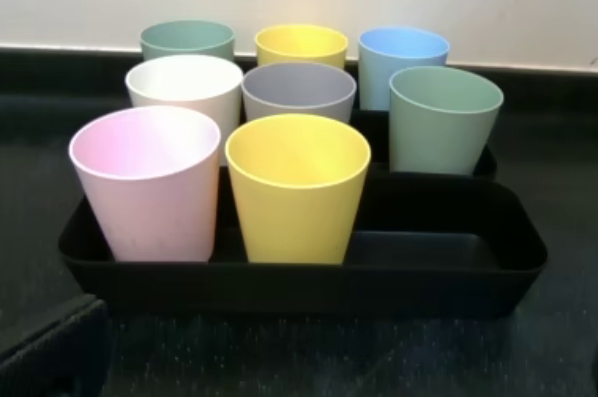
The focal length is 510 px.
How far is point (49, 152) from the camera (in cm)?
41.6
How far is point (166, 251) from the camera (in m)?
0.275
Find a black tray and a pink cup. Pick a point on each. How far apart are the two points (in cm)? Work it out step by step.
Black tray: pixel (306, 284), depth ≈ 26.3 cm
Pink cup: pixel (149, 181), depth ≈ 24.1 cm
Gap across the image ≈ 9.1 cm
Depth gap = 26.3 − 24.1 = 2.2 cm
Total distance = √(gap across the image² + depth gap²) = √(9.1² + 2.2²) = 9.4 cm
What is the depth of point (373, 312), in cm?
27.9
